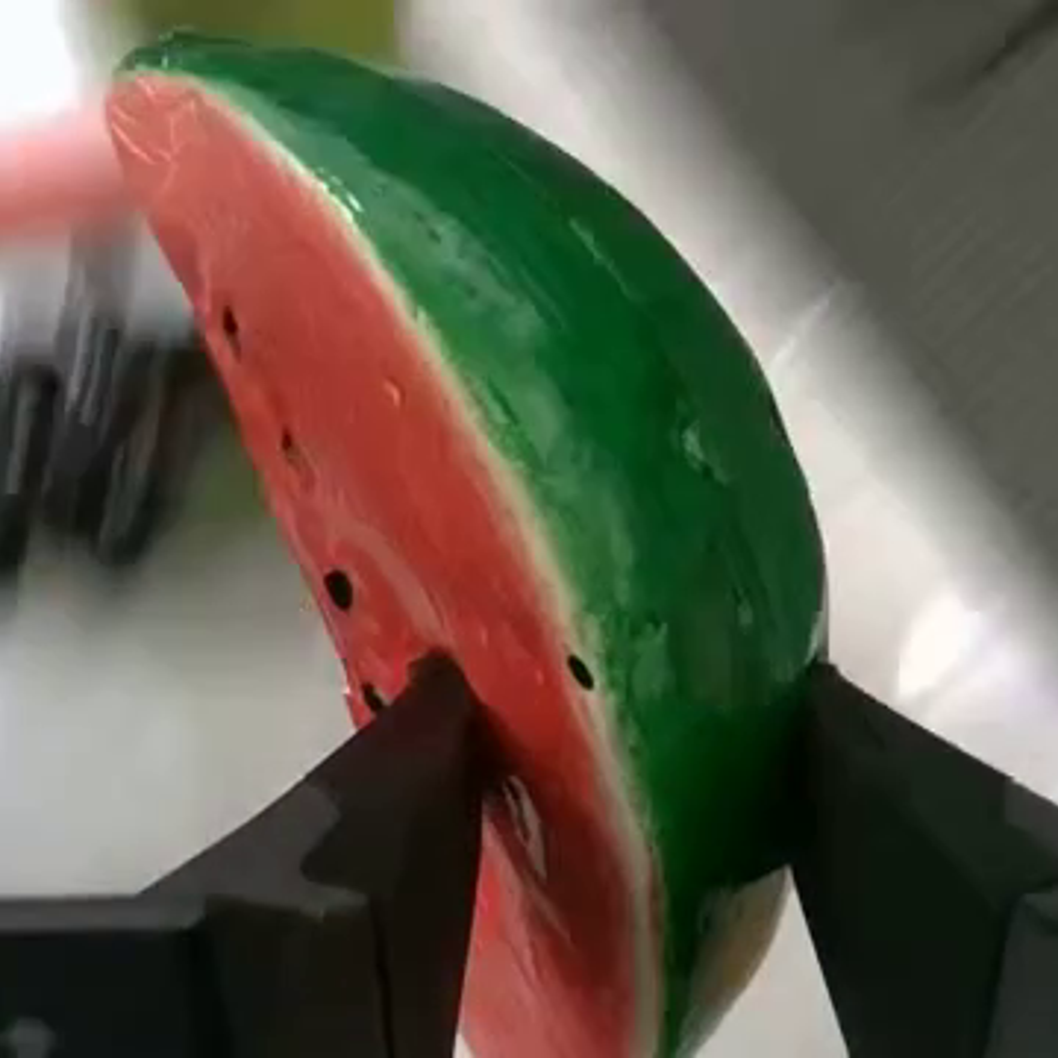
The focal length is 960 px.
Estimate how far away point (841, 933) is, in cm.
8.3
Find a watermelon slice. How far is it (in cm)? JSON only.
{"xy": [536, 530], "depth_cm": 7.5}
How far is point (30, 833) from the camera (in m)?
0.237
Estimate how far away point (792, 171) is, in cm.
23.6
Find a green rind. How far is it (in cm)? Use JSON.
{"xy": [753, 662], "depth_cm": 8.3}
